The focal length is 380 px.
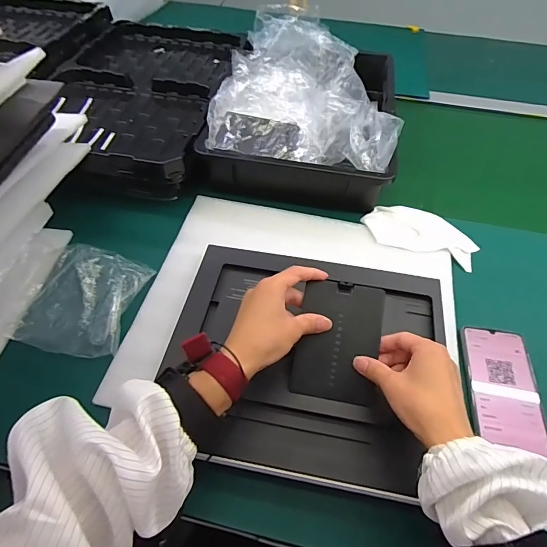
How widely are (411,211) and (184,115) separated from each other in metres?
0.407

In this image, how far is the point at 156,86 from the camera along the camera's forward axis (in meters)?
0.677

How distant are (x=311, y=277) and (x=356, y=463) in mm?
180

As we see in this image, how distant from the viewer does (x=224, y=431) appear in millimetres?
349

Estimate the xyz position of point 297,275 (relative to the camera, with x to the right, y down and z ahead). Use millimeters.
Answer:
(24, 2, 382)

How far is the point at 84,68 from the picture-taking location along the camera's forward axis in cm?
68.9

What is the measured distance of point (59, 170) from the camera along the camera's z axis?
1.570ft

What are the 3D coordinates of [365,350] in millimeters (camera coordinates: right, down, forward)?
(94, 79, 390)

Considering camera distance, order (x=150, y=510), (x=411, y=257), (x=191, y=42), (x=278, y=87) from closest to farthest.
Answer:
(x=150, y=510)
(x=411, y=257)
(x=278, y=87)
(x=191, y=42)

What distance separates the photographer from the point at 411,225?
55.3 centimetres

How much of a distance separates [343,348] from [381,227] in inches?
9.08

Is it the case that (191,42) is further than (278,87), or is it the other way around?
(191,42)

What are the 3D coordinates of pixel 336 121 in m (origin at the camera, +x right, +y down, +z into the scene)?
(0.104, -0.251, 0.633)

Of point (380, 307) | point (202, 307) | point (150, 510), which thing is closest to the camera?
point (150, 510)

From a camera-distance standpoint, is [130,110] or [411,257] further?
[130,110]

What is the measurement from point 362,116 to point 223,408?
1.634 feet

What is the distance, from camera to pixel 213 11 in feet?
3.753

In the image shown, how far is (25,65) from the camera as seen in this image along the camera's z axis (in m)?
0.384

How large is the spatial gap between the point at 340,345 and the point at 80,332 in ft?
0.963

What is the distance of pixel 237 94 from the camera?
57.5 cm

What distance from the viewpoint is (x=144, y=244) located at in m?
0.612

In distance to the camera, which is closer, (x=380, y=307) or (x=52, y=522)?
(x=52, y=522)

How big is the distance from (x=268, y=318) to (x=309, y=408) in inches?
4.36
